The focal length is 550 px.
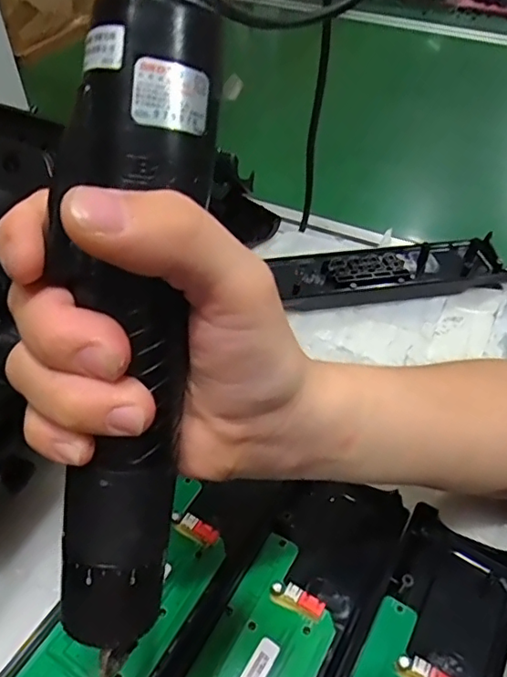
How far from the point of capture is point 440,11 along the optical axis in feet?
3.109

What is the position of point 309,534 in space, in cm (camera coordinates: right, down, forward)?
(3.3, 11.3, 32.5)

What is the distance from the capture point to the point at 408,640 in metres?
0.284

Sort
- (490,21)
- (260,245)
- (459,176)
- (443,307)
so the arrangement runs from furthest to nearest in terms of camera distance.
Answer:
(459,176) > (490,21) > (260,245) > (443,307)

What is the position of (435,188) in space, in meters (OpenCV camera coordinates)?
(0.360, -0.297, 1.075)

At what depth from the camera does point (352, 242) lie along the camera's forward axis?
1.731 ft

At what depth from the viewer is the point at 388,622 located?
0.290 m

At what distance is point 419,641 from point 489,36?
3.025ft

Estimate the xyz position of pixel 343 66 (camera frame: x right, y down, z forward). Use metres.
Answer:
(0.175, -0.532, 1.056)

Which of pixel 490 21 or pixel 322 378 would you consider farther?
pixel 490 21

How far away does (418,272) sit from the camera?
489 millimetres

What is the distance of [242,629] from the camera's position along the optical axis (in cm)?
29.1

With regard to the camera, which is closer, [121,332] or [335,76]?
[121,332]

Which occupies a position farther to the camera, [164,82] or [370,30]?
[370,30]

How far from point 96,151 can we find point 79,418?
0.238 feet

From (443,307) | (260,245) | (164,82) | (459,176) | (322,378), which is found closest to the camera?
(164,82)

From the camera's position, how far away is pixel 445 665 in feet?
0.933

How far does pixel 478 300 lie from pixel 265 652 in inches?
12.53

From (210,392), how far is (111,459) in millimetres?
35

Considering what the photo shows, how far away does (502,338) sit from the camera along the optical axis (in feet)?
1.416

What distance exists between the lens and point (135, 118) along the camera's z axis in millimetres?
143

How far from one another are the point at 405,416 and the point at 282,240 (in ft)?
1.043

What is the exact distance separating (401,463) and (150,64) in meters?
0.183
